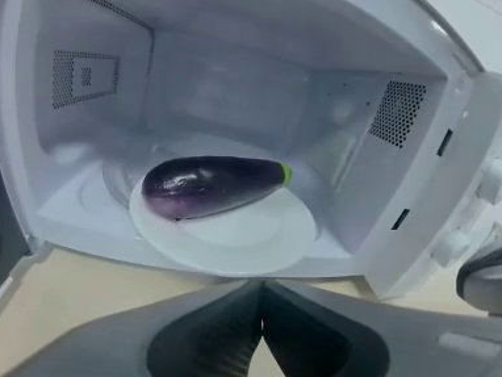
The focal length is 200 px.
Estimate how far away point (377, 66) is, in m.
0.161
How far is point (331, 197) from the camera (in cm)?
22.6
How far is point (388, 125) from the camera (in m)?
0.160
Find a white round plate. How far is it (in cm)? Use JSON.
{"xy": [233, 237], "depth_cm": 14.6}
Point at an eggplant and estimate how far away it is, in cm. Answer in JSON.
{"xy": [213, 183], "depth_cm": 14.1}
